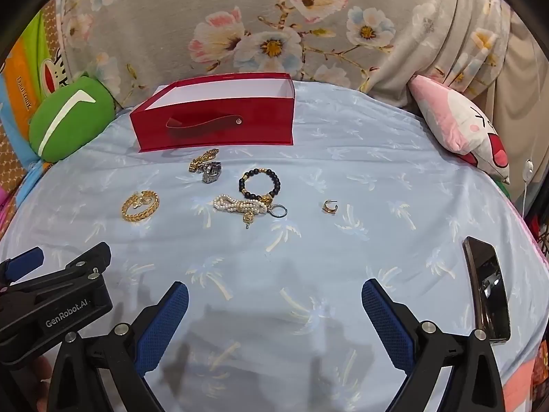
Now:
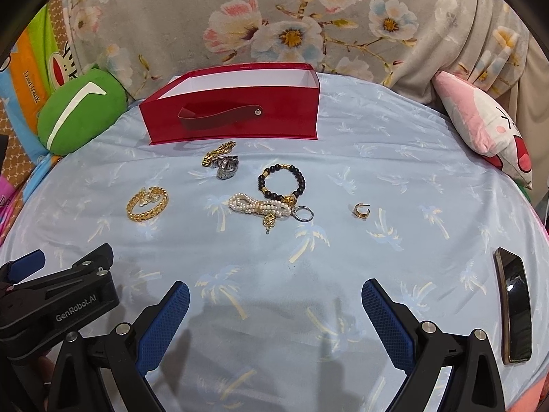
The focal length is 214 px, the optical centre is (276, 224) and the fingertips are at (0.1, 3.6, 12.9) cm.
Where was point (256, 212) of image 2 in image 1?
[237, 210]
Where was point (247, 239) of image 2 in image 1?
[230, 233]
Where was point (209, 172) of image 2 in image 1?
[195, 177]
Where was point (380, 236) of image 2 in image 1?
[347, 228]
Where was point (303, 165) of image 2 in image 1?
[279, 168]
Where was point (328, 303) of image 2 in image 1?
[300, 285]
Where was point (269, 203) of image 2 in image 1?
[248, 202]
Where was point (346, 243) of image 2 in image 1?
[316, 235]
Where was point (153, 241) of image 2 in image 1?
[147, 237]
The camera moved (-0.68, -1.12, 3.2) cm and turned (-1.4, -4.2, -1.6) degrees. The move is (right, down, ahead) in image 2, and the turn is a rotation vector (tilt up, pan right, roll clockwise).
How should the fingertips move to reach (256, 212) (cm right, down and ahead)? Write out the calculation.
Same point in image 1: (237, 210)
Lens distortion: small
Without the rotation = (237, 210) rotated by (1.4, 4.2, 1.6) degrees = (253, 204)
Disparity in y = 204 - 212 = -8 px, too small to triangulate
Depth: about 22.4 cm
Right of the camera = (x - centre x) * depth / focal length = (256 - 276) * 22.4 / 214 = -2.1 cm
Down from the camera = (y - centre y) * depth / focal length = (212 - 224) * 22.4 / 214 = -1.3 cm
Offset = (right, down, depth) - fingertips = (-2.1, -1.3, 22.4) - (0.1, 3.6, 12.9) = (-2.2, -4.9, 9.5) cm
Would the fingertips close on that exact spot? no
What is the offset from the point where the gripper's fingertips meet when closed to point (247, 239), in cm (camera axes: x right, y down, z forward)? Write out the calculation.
Same point in image 1: (230, 233)
Lens distortion: small
Without the rotation = (230, 233) rotated by (1.4, 4.2, 1.6) degrees = (246, 227)
Disparity in y = 227 - 239 = -12 px
Pixels from centre = 227 - 224 = 3 px
Depth = (focal length * move down - pixels from centre * move ahead) / disparity = (214 * (-1.12) - 3 * 3.2) / (-12) = (-239.68 - 9.6) / (-12) = -249.28 / (-12) = 20.8 cm
Right of the camera = (x - centre x) * depth / focal length = (247 - 276) * 20.8 / 214 = -2.8 cm
Down from the camera = (y - centre y) * depth / focal length = (239 - 224) * 20.8 / 214 = 1.5 cm
Offset = (right, down, depth) - fingertips = (-2.8, 1.5, 20.8) - (0.1, 3.6, 12.9) = (-2.9, -2.1, 7.9) cm
Would the fingertips close on that exact spot? no
